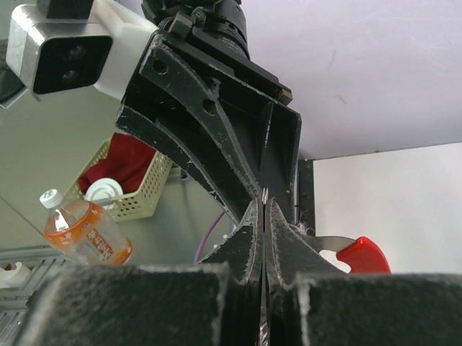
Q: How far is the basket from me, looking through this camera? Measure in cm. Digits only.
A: 69.7
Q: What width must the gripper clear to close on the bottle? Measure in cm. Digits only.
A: 10.6
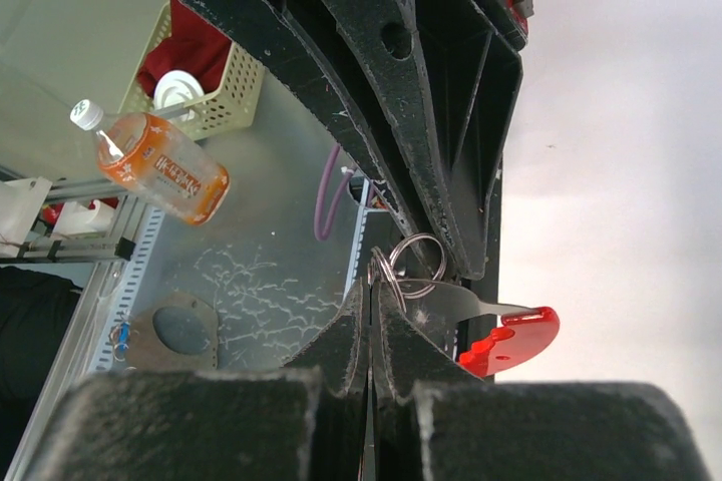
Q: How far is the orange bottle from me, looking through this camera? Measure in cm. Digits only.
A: 50.8
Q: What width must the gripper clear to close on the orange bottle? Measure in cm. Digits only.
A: 9.2
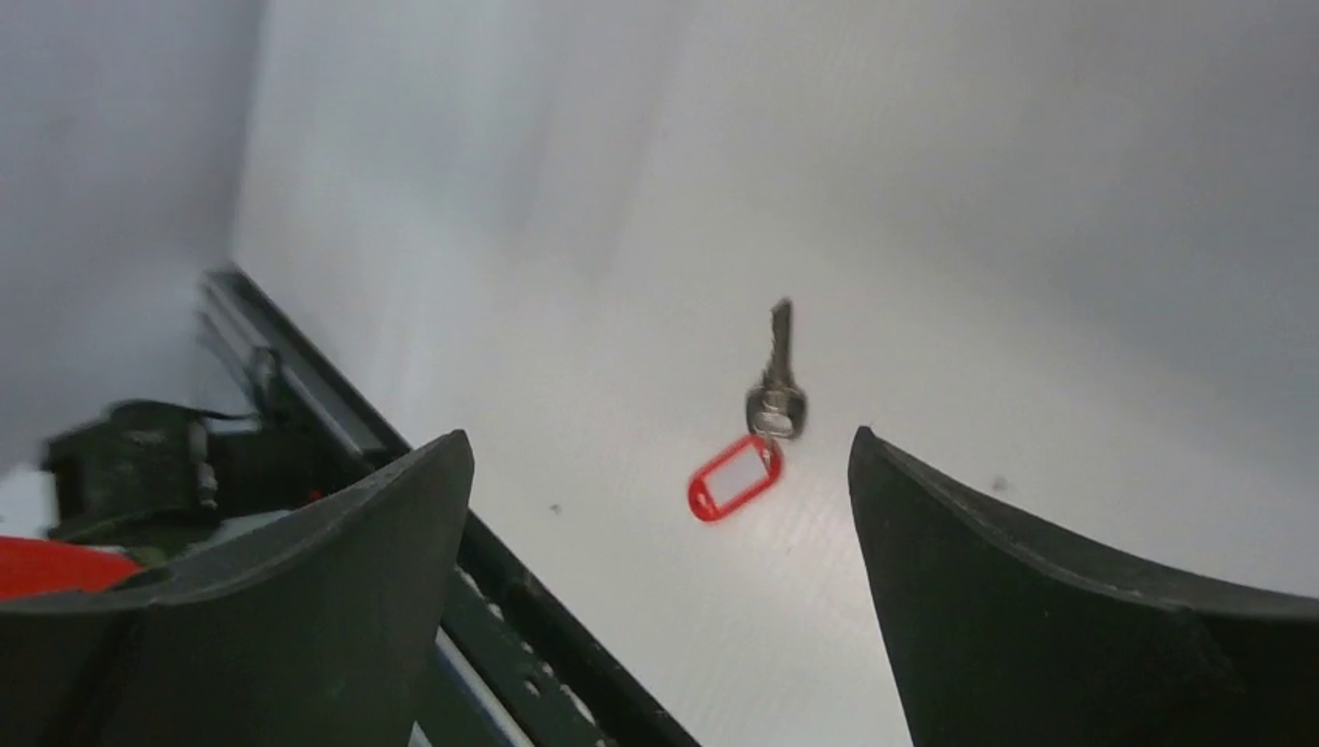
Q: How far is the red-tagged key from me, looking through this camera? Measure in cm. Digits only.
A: 26.8
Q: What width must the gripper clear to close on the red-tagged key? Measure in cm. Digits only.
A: 2.2
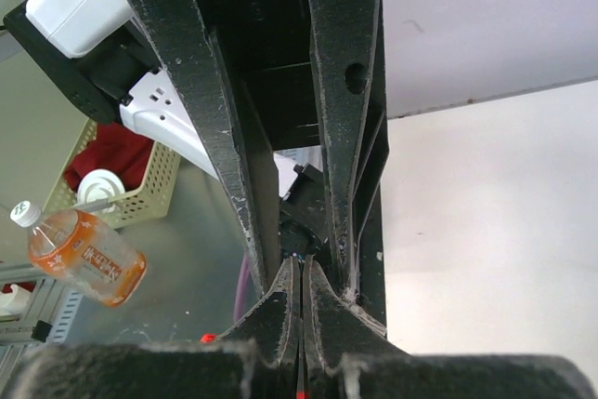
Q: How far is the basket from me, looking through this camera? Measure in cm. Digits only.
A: 67.4
